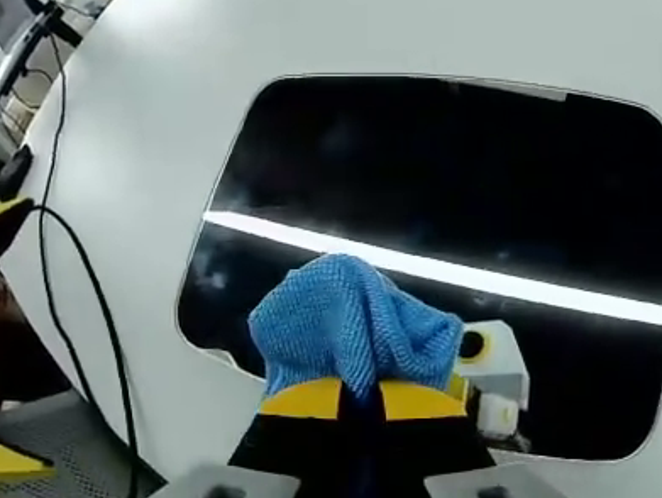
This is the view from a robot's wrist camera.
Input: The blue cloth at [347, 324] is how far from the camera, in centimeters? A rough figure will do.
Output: 11
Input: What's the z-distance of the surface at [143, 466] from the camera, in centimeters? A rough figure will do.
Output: 16
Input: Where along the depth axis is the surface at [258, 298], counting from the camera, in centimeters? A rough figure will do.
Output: 16
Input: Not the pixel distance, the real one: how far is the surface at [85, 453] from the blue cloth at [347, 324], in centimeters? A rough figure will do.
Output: 22
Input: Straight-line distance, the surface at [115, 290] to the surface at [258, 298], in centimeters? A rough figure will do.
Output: 12
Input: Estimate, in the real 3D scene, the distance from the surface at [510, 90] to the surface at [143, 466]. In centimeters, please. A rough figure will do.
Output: 29
